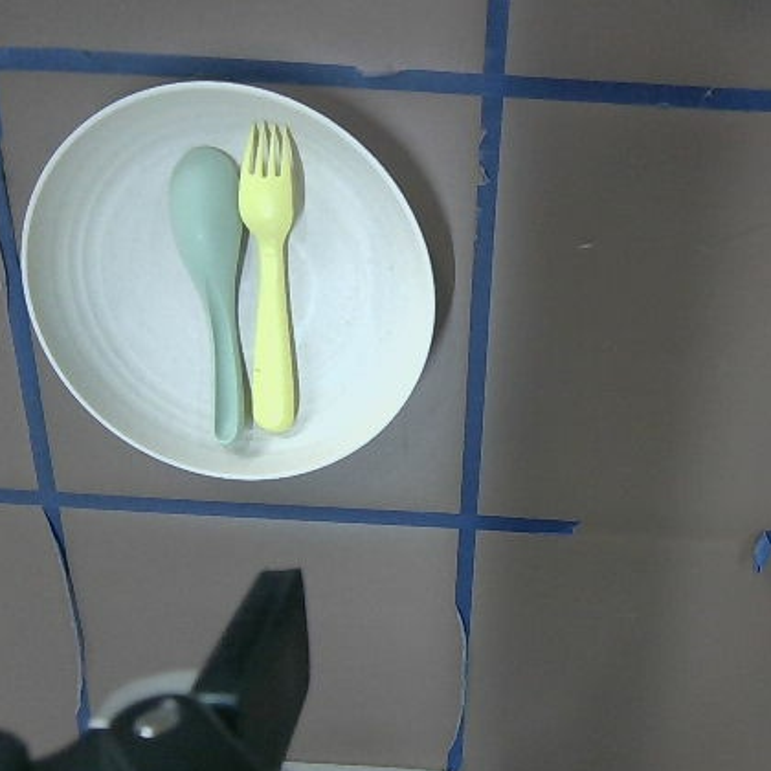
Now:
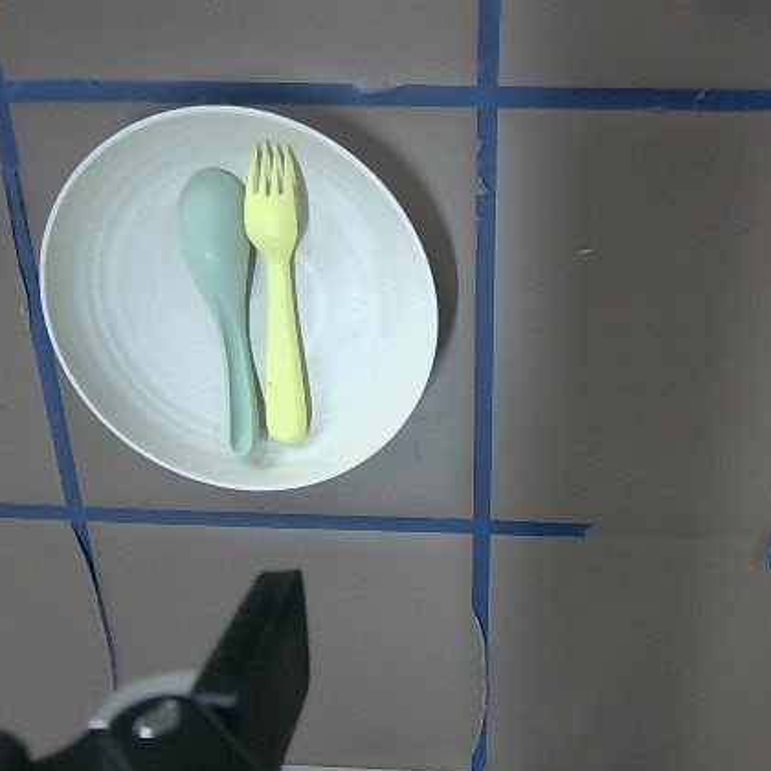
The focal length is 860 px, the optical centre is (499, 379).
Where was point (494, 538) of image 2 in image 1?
[480, 534]
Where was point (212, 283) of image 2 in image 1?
[202, 265]
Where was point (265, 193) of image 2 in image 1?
[261, 175]
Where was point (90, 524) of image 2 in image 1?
[64, 510]
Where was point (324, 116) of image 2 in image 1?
[324, 98]
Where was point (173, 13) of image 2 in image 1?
out of view
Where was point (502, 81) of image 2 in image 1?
[508, 70]
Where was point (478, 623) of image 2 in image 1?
[460, 619]
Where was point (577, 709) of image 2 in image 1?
[556, 707]
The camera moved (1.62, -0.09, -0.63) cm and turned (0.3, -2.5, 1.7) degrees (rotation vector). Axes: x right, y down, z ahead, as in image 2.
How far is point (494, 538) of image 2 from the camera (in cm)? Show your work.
Match in image 1: (480, 534)
Lens distortion: small
Without the rotation = (480, 534) rotated by (-0.3, 2.5, -1.7) degrees = (522, 539)
Shift in x = 522 - 494 = 28 px
Pixels from centre = 522 - 499 = 23 px
Depth = (focal length * move right - pixels from centre * move ahead) / shift = (860 * 1.62 - 23 * (-0.63)) / 28 = (1393.2 - (-14.49)) / 28 = 1407.69 / 28 = 50.3 cm
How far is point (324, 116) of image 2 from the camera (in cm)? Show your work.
Match in image 1: (324, 98)
Lens distortion: small
Without the rotation = (324, 98) rotated by (-0.3, 2.5, -1.7) degrees = (355, 110)
Shift in x = 355 - 324 = 31 px
Pixels from centre = 355 - 499 = -144 px
Depth = (focal length * move right - pixels from centre * move ahead) / shift = (860 * 1.62 - (-144) * (-0.63)) / 31 = (1393.2 - 90.72) / 31 = 1302.48 / 31 = 42.0 cm
